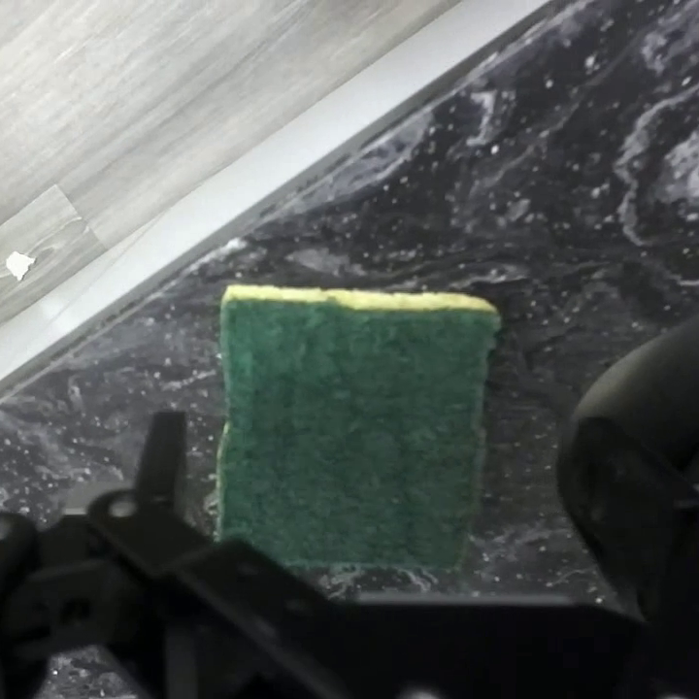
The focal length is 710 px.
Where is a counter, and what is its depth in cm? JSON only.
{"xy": [689, 183], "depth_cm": 17.8}
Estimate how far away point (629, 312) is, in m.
0.190
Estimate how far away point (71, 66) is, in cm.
106.6
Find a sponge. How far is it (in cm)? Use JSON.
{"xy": [355, 427], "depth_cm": 18.5}
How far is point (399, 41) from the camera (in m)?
1.014
